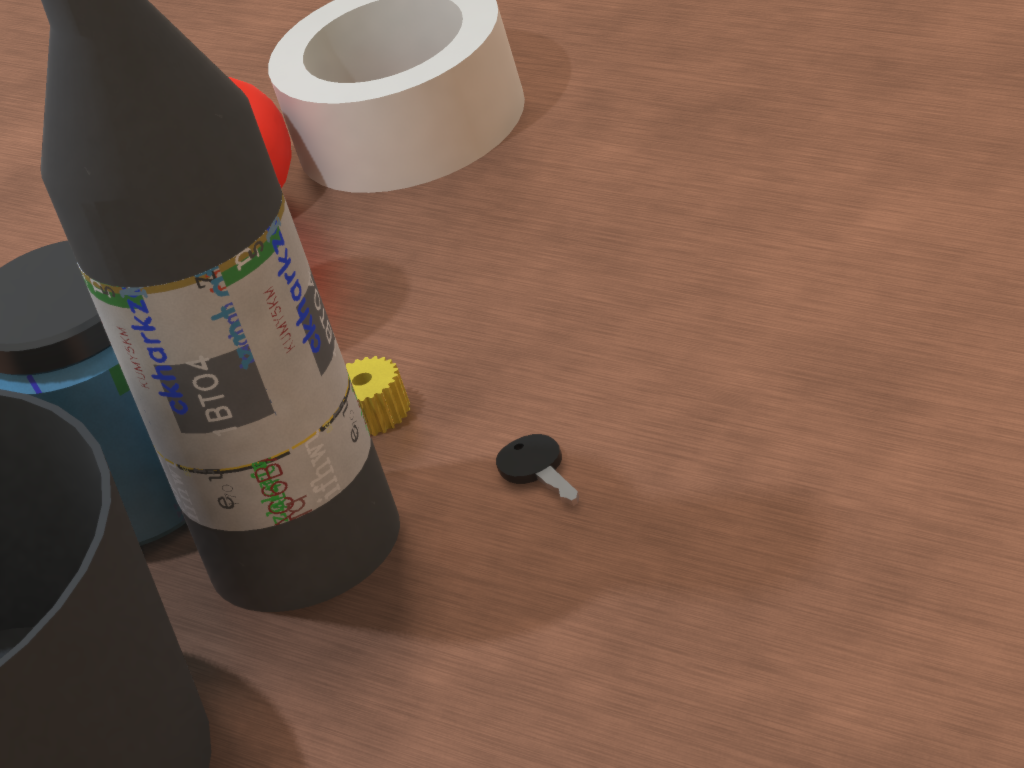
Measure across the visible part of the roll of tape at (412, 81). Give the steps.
Physical span ≈ 10.7 cm
Edges: (285, 119), (511, 52)
Span in pixels = sqrt((511 - 285)^2 + (119 - 52)^2) = 236 px
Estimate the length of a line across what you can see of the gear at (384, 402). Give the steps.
Physical span ≈ 3.1 cm
Edges: (368, 358), (393, 427)
Span in pixels = sqrt((393 - 368)^2 + (427 - 358)^2) = 73 px
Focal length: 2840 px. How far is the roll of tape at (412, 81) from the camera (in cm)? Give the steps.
Distance = focal length * physical span / span in pixels = 2840 * 10.7 / 236 = 128.8 cm
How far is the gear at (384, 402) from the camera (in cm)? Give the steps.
Distance = focal length * physical span / span in pixels = 2840 * 3.1 / 73 = 120.6 cm
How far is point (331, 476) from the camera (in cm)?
103.1
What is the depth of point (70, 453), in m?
0.997
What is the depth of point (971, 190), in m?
1.159
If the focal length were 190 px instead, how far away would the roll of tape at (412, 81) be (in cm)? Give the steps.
Distance = focal length * physical span / span in pixels = 190 * 10.7 / 236 = 8.6 cm
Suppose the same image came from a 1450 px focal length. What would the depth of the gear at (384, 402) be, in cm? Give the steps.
Distance = focal length * physical span / span in pixels = 1450 * 3.1 / 73 = 61.6 cm
